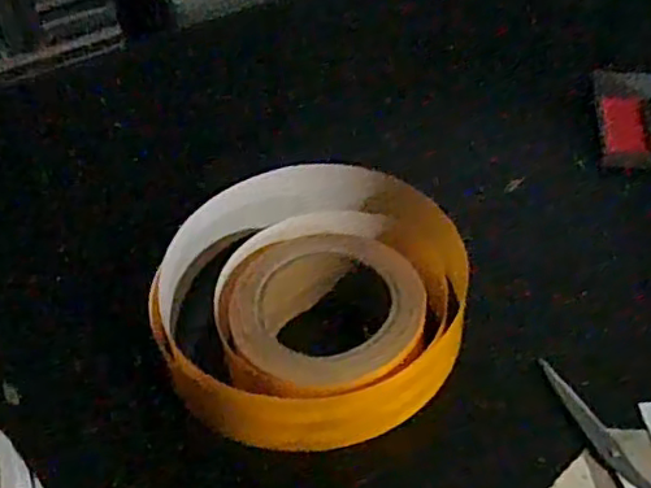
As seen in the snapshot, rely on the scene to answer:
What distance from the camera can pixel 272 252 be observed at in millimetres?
459

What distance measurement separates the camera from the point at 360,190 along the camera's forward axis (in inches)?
20.75

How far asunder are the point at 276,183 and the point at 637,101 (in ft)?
1.033

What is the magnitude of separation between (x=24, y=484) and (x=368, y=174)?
0.293 metres

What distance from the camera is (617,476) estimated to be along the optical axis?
1.318ft

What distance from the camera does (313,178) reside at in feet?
1.734

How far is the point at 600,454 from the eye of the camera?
0.412 metres

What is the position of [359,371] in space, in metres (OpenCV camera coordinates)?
(0.019, 0.071, 0.417)

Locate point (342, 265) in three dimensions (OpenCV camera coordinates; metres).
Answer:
(0.010, 0.013, 0.462)

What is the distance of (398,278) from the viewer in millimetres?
442

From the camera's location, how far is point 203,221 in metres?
0.498

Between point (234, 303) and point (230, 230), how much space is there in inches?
3.48

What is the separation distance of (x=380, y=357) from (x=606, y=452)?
0.436 ft

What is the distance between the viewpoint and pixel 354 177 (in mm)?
527

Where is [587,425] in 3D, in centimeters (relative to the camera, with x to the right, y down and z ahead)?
(14.8, 10.2, 42.3)

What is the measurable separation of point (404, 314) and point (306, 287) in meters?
0.069

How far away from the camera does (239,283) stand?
0.447 meters
